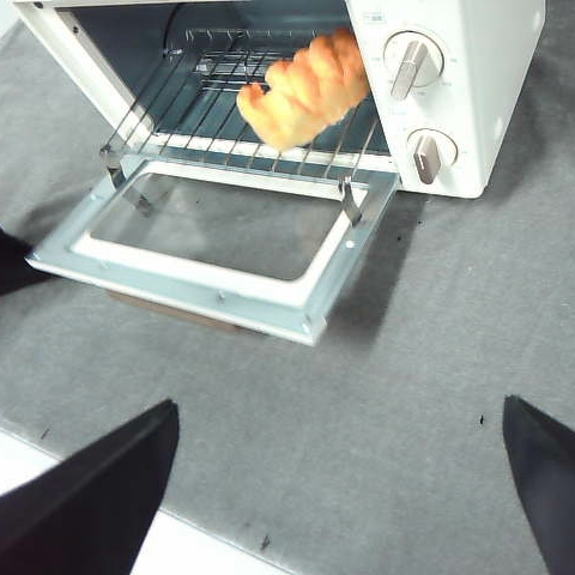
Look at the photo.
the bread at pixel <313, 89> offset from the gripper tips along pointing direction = 0.303 m
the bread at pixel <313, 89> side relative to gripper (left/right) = left
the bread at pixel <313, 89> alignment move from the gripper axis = left: 0.019 m, then up: 0.063 m
